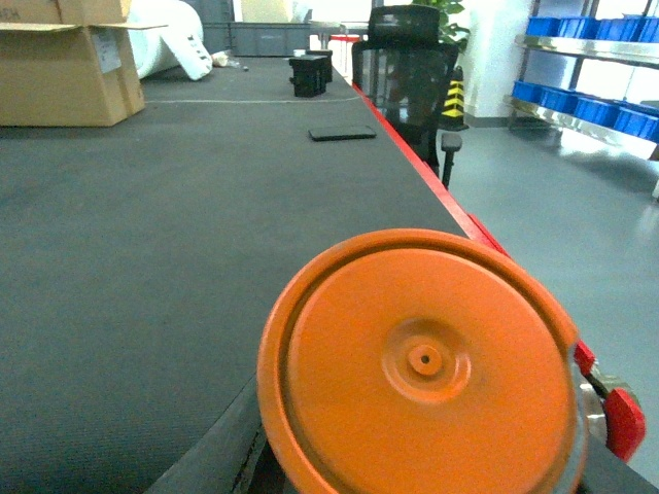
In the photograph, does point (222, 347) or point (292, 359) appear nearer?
point (292, 359)

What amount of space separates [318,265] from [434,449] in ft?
0.109

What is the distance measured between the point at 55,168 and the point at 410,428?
39.71 inches

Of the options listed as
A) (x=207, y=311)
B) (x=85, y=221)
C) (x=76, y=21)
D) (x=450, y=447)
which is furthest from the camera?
(x=76, y=21)

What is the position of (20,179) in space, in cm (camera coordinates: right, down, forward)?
(-61.0, -14.8, 79.0)

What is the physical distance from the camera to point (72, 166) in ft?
2.834

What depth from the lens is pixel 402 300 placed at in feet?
0.215

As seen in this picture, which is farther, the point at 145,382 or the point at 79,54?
the point at 79,54

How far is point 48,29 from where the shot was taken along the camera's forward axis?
3.031 ft

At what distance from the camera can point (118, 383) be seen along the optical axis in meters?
0.367

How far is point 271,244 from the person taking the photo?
58.4 cm

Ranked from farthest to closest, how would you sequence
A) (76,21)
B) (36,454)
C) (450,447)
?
(76,21), (36,454), (450,447)

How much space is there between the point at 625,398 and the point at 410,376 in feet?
1.341

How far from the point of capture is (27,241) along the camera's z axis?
58.2cm

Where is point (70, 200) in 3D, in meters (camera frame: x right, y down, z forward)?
(-0.461, -0.097, 0.710)

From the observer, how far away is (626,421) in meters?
0.368

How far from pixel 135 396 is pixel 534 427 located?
0.370 m

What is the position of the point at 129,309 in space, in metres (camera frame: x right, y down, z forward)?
(-0.229, 0.058, 0.453)

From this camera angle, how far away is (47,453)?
317mm

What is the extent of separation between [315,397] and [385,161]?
2.928ft

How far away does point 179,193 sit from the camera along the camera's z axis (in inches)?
29.19

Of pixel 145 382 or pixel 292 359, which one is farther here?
pixel 145 382
